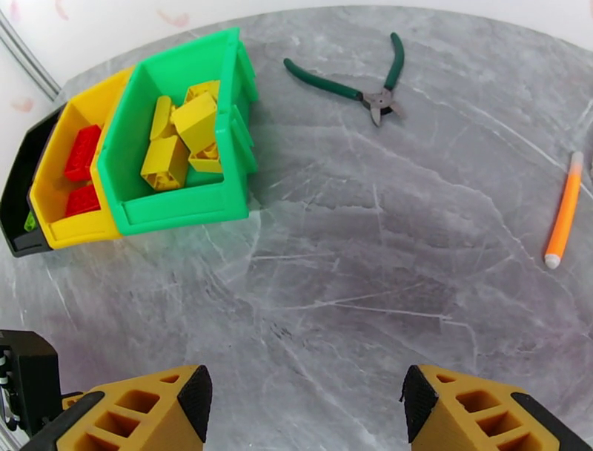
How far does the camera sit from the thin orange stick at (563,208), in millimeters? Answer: roughly 192mm
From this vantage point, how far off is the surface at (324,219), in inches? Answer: roughly 9.4in
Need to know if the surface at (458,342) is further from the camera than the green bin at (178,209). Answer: nope
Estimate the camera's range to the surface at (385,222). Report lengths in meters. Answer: roughly 0.229m
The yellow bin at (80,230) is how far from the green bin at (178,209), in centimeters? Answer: roughly 12.0cm
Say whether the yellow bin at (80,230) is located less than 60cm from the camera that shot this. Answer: yep
